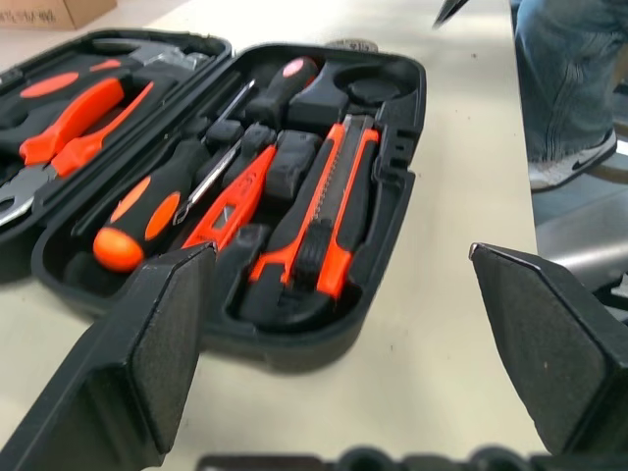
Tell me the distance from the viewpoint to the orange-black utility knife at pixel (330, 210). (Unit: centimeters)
Around 18.0 cm.

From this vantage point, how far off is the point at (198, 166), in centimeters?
The camera is 21.2 cm from the point at (198, 166).

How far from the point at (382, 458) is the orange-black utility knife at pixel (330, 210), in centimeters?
Around 13.3 cm, point to point.

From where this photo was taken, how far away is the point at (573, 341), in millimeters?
It's 65 mm away.

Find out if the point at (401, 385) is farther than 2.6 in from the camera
Yes

